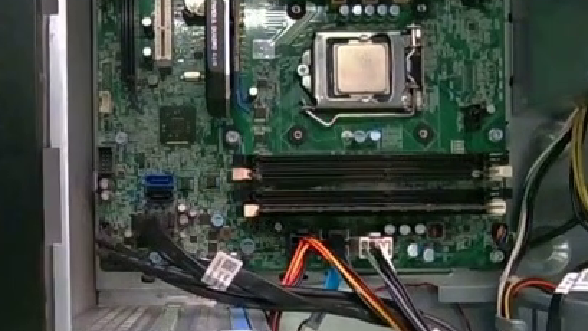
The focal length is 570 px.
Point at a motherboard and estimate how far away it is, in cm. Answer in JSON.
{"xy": [302, 79], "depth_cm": 33.6}
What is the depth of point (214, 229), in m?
0.34
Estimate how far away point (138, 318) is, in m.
0.28
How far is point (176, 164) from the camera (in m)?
0.34
